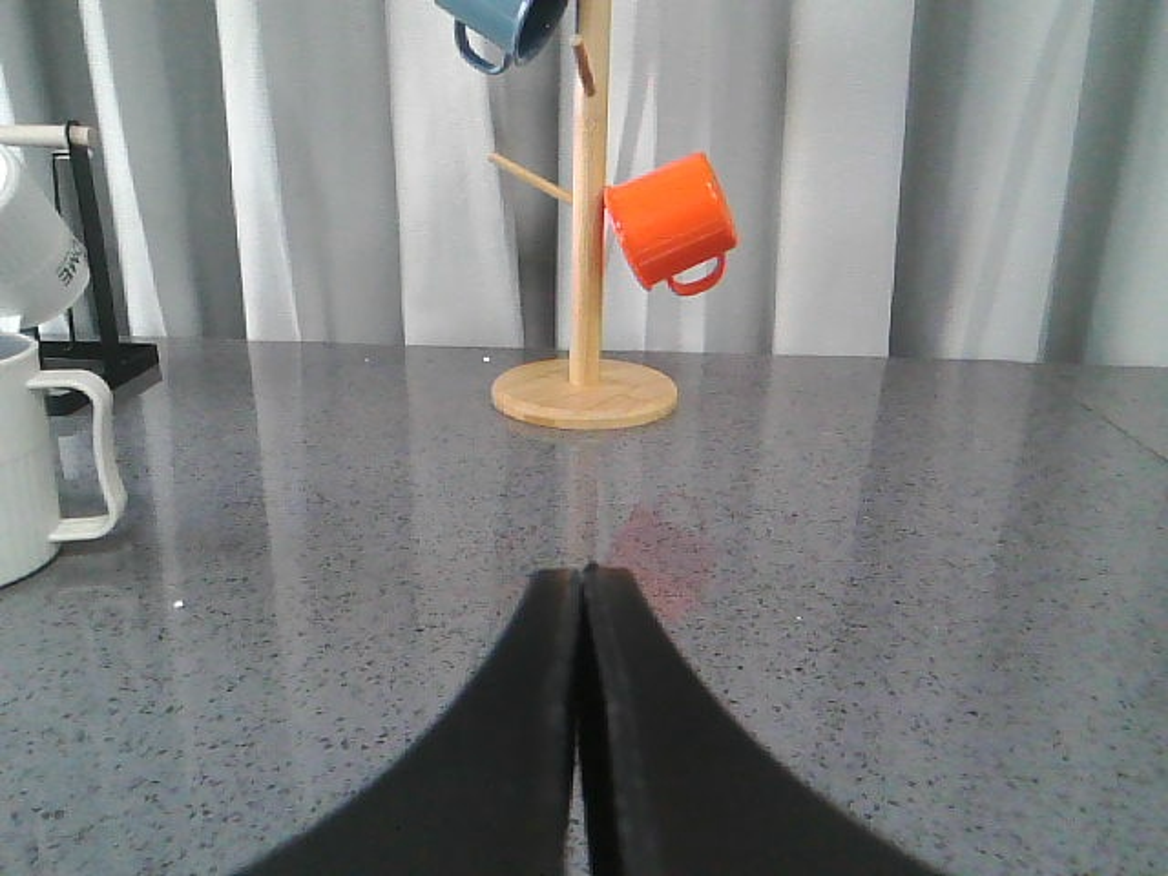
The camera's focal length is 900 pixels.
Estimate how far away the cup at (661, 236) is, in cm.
55.1
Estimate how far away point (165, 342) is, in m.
0.756
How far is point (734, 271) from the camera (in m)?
0.749
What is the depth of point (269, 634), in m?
0.355
